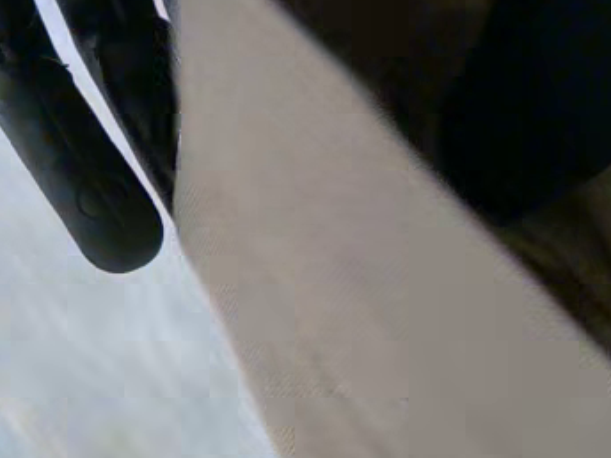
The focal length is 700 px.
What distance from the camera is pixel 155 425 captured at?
2.079 ft

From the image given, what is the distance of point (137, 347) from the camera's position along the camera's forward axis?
2.120ft

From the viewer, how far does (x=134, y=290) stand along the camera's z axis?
65.7cm

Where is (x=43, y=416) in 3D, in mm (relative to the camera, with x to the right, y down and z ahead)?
(-238, 170, 621)

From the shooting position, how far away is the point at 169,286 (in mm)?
663

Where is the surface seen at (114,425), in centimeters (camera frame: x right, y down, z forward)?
(-17.5, 18.0, 62.8)

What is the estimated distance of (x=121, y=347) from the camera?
25.35 inches

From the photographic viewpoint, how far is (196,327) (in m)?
0.66

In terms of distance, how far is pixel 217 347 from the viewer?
2.159ft

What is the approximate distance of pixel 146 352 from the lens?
646mm

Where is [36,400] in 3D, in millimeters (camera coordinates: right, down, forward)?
(-245, 156, 623)

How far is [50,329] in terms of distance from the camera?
63.8 centimetres
